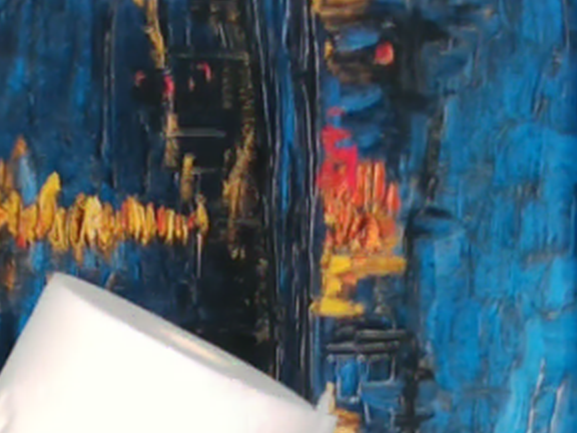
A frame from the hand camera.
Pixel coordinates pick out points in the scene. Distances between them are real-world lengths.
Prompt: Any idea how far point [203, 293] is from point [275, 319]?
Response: approx 3.4 centimeters

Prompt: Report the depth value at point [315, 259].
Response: It's 39.9 centimeters away.

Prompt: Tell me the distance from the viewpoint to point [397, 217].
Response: Somewhere near 40.6 centimeters.

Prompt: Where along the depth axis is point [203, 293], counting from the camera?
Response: 38.9 centimeters, roughly.

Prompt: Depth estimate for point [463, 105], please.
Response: Around 41.2 centimeters.

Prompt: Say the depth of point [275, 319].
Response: Maybe 39.6 centimeters.

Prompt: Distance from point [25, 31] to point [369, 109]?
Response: The distance is about 15.1 centimeters.

